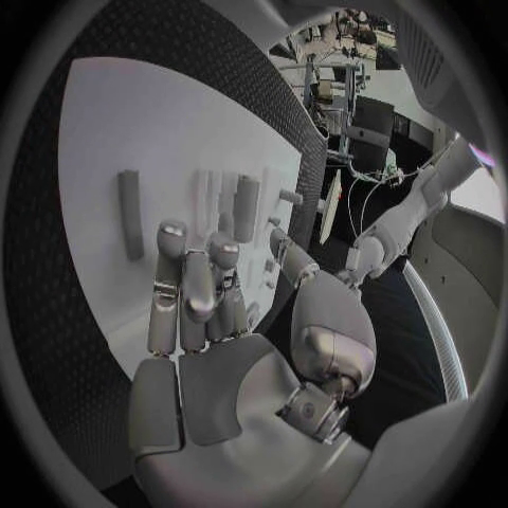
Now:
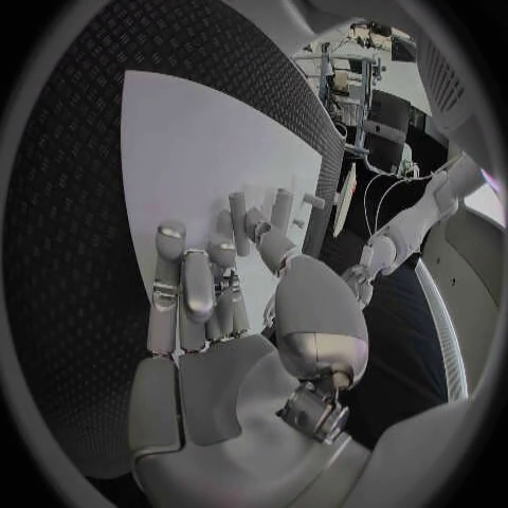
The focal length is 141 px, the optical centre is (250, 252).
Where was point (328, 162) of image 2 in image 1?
[309, 162]
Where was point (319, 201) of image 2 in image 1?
[296, 197]
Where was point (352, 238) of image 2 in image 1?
[339, 245]
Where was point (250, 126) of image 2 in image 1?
[206, 106]
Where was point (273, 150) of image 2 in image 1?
[237, 136]
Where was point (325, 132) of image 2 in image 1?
[305, 131]
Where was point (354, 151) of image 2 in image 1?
[338, 158]
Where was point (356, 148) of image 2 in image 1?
[340, 154]
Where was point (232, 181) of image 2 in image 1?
[183, 165]
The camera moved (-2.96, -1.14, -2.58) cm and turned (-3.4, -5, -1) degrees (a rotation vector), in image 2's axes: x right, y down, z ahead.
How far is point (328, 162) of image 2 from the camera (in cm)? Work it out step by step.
Same point in image 1: (309, 162)
Lens distortion: too large to triangulate
Depth by eye ~ 37.1 cm
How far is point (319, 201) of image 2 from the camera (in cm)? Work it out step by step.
Same point in image 1: (296, 197)
Lens distortion: too large to triangulate
Depth by eye ~ 24.6 cm
